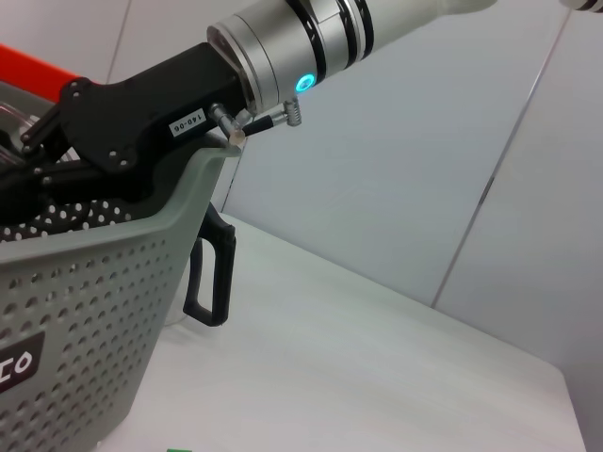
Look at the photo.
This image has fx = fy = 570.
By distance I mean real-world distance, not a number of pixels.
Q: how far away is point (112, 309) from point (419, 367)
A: I'd say 451 mm.
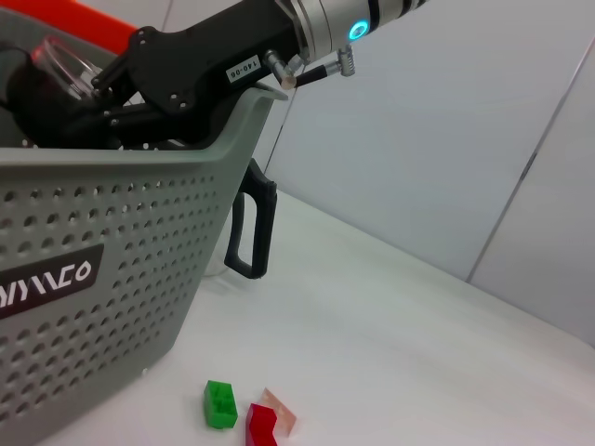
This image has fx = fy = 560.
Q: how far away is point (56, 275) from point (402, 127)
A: I'd say 760 mm.
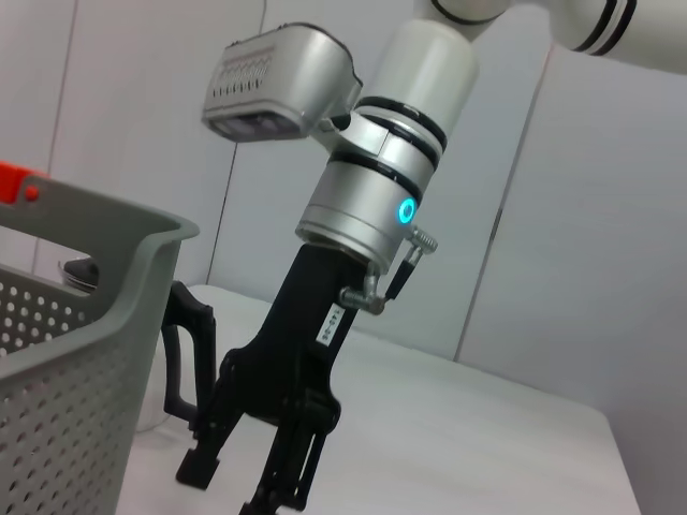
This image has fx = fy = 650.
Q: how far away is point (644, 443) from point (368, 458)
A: I'd say 476 mm.
